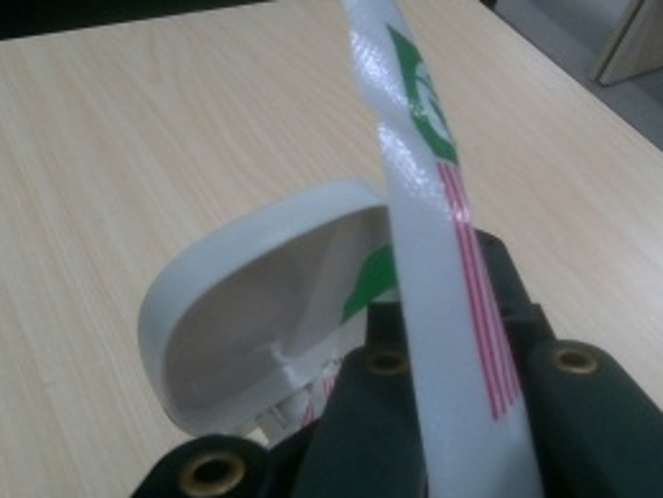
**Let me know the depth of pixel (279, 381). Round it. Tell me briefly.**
About 17 centimetres.

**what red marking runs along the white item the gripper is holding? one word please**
stripes

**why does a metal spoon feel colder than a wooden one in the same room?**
metal conducts heat away from your hand faster than wood does.

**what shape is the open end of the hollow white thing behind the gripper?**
it's a rounded oval.

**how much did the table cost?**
there's no way to tell the table's price from this photo.

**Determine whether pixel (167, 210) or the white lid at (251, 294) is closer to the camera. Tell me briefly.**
Closer: the white lid at (251, 294)

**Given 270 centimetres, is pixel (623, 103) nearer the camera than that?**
yes

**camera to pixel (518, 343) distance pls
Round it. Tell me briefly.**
Its depth is about 8 centimetres.

